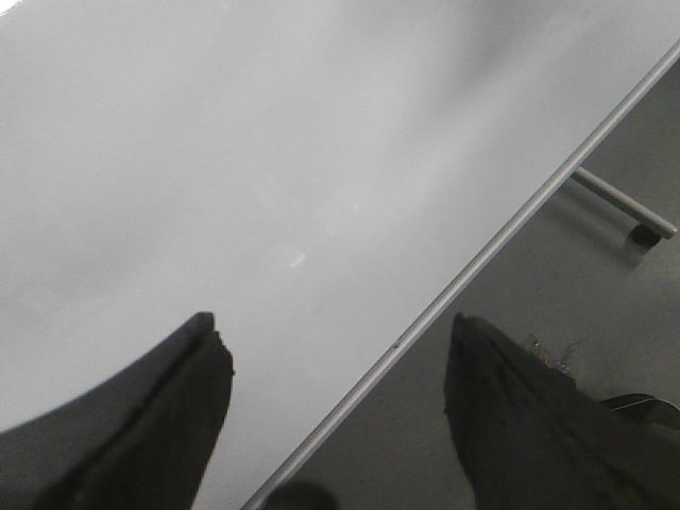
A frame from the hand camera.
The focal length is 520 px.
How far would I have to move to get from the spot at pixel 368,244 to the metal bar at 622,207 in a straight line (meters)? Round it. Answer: About 1.00 meters.
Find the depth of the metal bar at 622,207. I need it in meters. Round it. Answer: About 1.19 meters.
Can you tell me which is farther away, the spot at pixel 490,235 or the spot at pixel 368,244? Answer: The spot at pixel 490,235.
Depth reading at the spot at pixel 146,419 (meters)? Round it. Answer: About 0.08 meters.
